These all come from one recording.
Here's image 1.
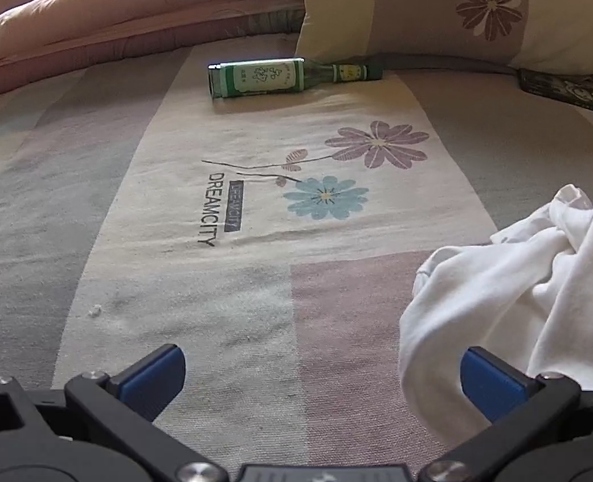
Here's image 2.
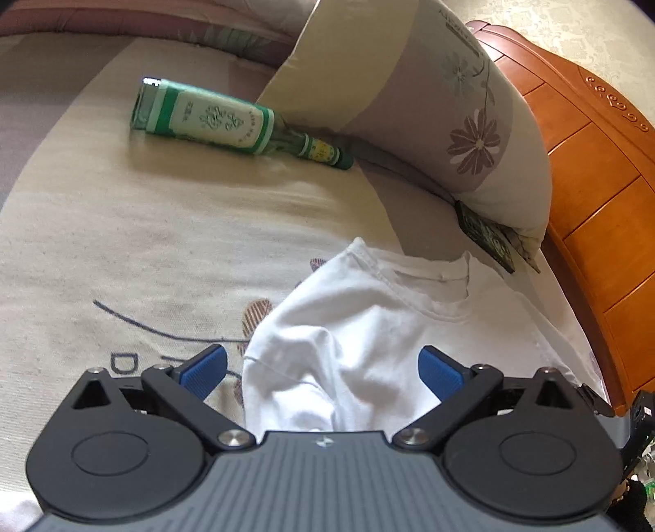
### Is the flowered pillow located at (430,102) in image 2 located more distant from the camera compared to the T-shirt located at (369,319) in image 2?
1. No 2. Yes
2.

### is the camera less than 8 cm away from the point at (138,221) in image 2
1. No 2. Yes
1.

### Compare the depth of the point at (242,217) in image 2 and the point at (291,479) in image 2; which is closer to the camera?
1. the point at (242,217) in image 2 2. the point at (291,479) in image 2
2.

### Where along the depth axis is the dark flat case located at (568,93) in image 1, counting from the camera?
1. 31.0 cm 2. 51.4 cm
2.

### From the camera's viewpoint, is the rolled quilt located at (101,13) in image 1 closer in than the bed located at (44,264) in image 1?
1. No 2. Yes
1.

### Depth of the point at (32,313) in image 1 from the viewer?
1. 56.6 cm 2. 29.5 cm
2.

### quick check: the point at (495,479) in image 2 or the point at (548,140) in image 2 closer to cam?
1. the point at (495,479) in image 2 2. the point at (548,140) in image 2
1.

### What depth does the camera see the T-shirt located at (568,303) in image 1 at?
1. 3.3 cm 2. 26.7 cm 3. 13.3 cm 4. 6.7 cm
3.

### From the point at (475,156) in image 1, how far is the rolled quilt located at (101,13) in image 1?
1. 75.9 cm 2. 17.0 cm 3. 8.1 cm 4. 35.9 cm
1.

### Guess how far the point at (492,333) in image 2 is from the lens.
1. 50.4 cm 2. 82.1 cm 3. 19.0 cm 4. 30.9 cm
4.

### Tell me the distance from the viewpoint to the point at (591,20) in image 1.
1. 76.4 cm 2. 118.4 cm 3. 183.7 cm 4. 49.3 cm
4.

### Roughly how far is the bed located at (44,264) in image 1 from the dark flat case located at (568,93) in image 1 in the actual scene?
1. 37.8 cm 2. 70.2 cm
2.

